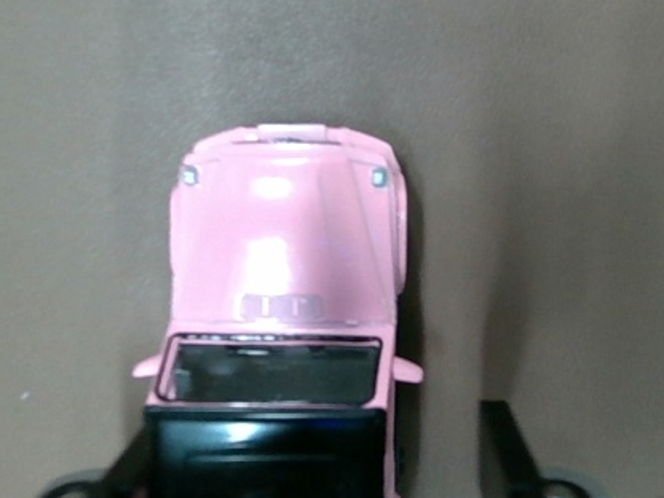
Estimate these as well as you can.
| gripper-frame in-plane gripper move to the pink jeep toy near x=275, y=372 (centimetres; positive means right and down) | (-1, -3) |
